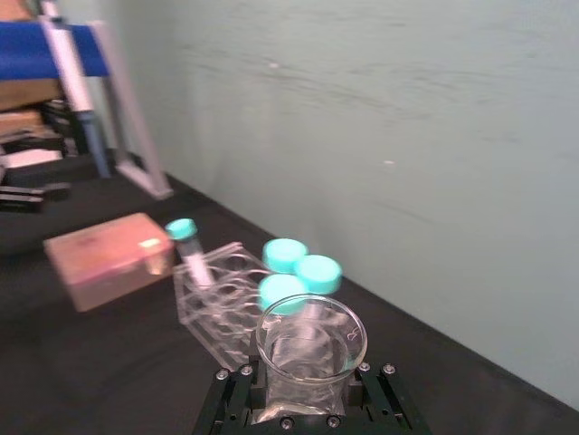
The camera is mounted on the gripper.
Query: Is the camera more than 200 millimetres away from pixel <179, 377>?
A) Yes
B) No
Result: A)
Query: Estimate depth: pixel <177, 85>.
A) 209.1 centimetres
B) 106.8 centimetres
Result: B)
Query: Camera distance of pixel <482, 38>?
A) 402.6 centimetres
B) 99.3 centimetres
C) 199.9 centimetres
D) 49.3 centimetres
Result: D)
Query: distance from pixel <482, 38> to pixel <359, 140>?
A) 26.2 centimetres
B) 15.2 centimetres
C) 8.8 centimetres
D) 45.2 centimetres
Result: A)
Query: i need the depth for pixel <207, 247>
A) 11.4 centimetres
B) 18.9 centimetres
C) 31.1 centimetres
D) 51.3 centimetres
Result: D)
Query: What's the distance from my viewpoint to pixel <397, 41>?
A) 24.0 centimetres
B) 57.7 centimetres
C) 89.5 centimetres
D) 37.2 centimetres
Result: B)
